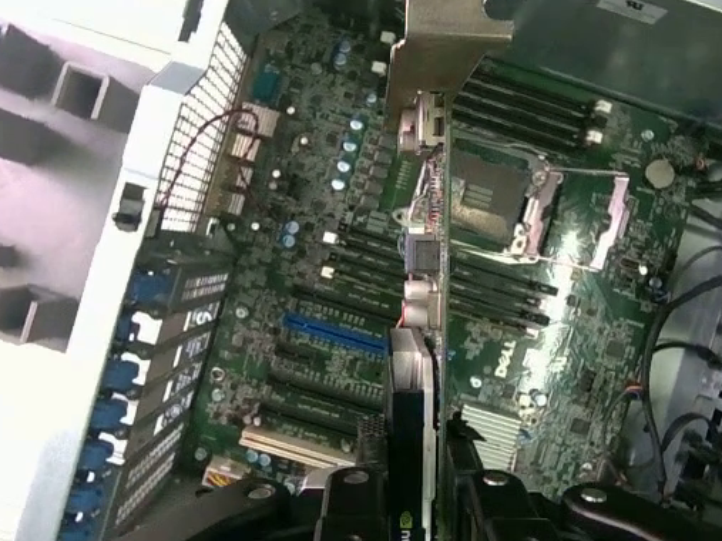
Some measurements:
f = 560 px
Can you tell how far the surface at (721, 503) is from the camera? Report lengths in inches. approximately 12.1 inches
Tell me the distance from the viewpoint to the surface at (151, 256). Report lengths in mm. approximately 271 millimeters
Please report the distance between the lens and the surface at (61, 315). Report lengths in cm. approximately 39.0 centimeters
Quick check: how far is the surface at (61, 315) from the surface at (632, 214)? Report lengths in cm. approximately 39.5 centimeters
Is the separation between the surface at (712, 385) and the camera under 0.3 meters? no
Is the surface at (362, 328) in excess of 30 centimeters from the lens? yes
